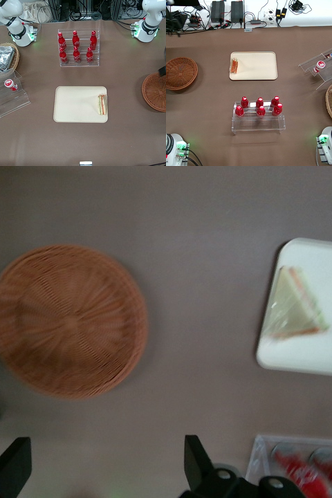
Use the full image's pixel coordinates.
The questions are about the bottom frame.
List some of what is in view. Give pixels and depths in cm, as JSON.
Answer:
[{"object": "tray", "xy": [331, 304], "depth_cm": 58.7}, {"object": "basket", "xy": [68, 320], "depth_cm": 52.1}, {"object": "sandwich", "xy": [294, 304], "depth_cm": 57.7}]

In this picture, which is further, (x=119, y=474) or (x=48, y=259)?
(x=119, y=474)

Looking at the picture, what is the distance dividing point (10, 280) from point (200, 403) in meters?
0.460

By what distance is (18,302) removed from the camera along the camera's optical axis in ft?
1.640

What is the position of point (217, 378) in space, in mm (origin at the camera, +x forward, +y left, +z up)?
(591, -111, -100)

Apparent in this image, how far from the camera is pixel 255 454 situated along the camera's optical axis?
63.6 centimetres

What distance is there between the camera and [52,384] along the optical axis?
1.691 feet

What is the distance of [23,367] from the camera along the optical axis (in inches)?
19.95

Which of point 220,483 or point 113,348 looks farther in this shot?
point 113,348

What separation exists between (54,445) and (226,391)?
40.3cm

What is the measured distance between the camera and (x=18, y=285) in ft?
1.603

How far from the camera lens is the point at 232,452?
0.630m

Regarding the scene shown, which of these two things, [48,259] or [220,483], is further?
[48,259]

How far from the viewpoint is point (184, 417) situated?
60.1 cm

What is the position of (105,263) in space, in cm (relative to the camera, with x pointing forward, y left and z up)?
(48.5, 11.1, 12.6)

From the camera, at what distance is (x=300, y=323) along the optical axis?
587mm

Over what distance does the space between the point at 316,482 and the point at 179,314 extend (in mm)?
430

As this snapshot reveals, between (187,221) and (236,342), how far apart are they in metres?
0.265
